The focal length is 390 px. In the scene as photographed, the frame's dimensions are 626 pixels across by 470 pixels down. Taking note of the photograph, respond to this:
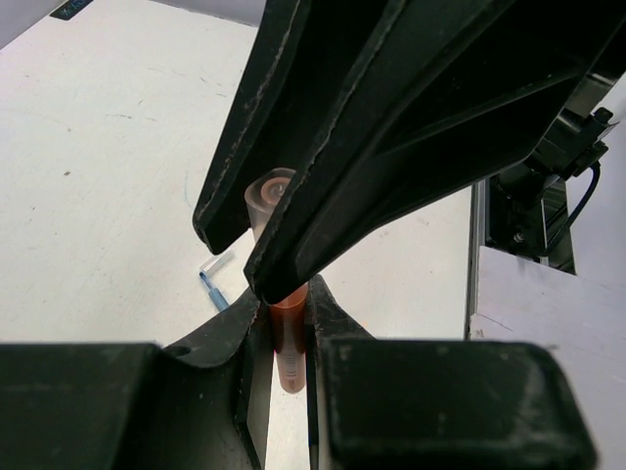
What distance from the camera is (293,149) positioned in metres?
0.083

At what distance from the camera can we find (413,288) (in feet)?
1.363

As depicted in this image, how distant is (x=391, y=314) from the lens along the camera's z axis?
397 mm

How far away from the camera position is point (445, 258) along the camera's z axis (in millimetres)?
440

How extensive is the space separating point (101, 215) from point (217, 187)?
16.03 inches

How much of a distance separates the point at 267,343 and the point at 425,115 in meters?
0.074

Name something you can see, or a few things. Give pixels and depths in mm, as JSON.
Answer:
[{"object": "pink pen", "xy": [289, 343], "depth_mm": 123}]

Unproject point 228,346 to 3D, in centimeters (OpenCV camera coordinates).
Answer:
(-1.6, 2.2, 7.9)

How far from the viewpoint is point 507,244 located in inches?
18.04

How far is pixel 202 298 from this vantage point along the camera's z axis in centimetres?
38.6

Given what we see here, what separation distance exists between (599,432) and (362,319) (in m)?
0.241

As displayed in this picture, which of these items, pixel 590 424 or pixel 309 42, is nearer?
pixel 309 42

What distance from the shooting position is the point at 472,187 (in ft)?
1.661

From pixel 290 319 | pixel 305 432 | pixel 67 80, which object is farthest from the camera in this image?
pixel 67 80

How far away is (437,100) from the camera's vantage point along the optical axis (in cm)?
7.0

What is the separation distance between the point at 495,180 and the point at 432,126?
479mm

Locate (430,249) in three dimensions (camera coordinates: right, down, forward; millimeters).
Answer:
(145, 12, 445)

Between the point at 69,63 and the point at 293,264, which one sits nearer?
the point at 293,264
